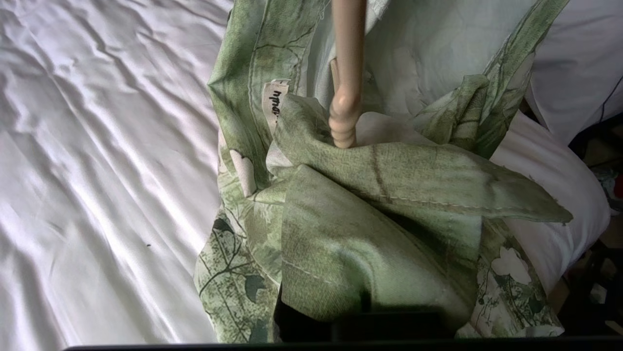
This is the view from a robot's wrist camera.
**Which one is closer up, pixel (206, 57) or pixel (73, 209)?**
Pixel (73, 209).

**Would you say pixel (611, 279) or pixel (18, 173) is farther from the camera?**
Pixel (611, 279).

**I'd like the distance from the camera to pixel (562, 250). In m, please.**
0.413 m.

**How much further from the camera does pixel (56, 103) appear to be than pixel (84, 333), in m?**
0.087 m.

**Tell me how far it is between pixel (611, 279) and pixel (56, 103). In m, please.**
0.721 m.

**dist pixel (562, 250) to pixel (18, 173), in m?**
0.644 m.

